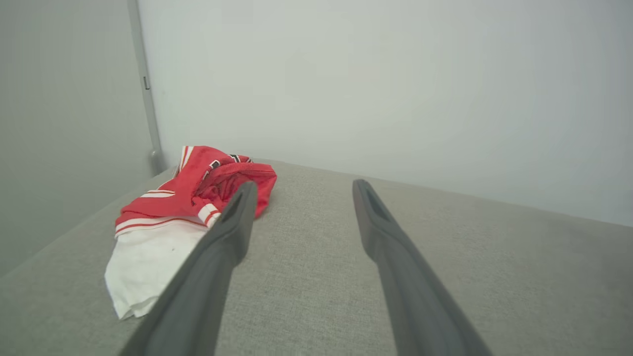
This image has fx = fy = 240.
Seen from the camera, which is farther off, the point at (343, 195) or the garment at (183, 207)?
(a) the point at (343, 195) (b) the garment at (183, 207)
(a)
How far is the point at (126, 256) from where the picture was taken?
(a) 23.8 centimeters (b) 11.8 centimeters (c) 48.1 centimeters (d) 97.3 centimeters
(a)
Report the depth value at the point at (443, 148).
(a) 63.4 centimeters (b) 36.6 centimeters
(a)
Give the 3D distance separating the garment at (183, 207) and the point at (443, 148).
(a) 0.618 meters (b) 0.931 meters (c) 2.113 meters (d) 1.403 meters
(a)
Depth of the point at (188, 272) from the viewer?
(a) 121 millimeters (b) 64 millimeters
(b)
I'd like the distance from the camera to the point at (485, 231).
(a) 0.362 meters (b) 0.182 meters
(a)
